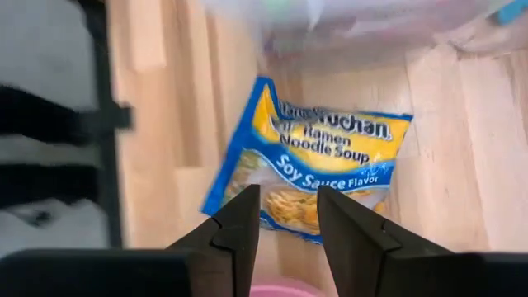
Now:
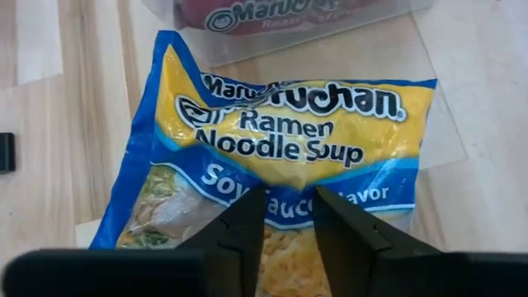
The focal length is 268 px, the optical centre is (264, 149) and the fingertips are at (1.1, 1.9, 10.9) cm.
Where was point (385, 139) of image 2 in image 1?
[379, 150]
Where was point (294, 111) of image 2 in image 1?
[331, 129]
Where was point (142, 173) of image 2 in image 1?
[237, 153]
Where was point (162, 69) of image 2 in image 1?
[260, 98]
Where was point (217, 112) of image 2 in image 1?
[289, 125]
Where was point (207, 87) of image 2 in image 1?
[279, 109]
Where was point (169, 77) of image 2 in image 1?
[266, 104]
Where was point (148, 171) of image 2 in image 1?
[240, 152]
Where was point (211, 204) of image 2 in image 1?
[279, 178]
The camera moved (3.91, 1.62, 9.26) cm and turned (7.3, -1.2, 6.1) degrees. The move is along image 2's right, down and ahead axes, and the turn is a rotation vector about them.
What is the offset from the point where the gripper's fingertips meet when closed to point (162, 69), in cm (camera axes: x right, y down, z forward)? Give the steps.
In image 1: (260, 98)
Lens distortion: small
With the camera's turn undone = (260, 98) rotated by (-7.3, 1.2, -6.1) degrees = (262, 133)
Parallax in x = 262 - 162 = 100 px
Pixels from centre = 262 - 264 = -2 px
Depth = (focal length * move right - pixels from centre * move ahead) / parallax = (268 * 3.91 - (-2) * 9.26) / 100 = (1047.88 - (-18.52)) / 100 = 1066.4 / 100 = 10.7 cm
Right of the camera = (x - centre x) * depth / focal length = (162 - 264) * 10.7 / 268 = -4.1 cm
Down from the camera = (y - centre y) * depth / focal length = (69 - 149) * 10.7 / 268 = -3.2 cm
From the fingertips = (right, down, depth) - fingertips = (-4.1, -3.2, 10.7) - (1.1, 1.9, 10.9) = (-5.2, -5.1, -0.2) cm
Between the fingers? no
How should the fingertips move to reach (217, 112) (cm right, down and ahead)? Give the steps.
In image 1: (289, 125)
Lens distortion: small
With the camera's turn undone = (289, 125) rotated by (-7.3, 1.2, -6.1) degrees = (294, 156)
Parallax in x = 294 - 217 = 77 px
Pixels from centre = 294 - 264 = 30 px
Depth = (focal length * move right - pixels from centre * move ahead) / parallax = (268 * 3.91 - 30 * 9.26) / 77 = (1047.88 - 277.8) / 77 = 770.08 / 77 = 10.0 cm
Right of the camera = (x - centre x) * depth / focal length = (217 - 264) * 10.0 / 268 = -1.8 cm
Down from the camera = (y - centre y) * depth / focal length = (112 - 149) * 10.0 / 268 = -1.4 cm
From the fingertips = (right, down, depth) - fingertips = (-1.8, -1.4, 10.0) - (1.1, 1.9, 10.9) = (-2.9, -3.3, -0.9) cm
Between the fingers? no
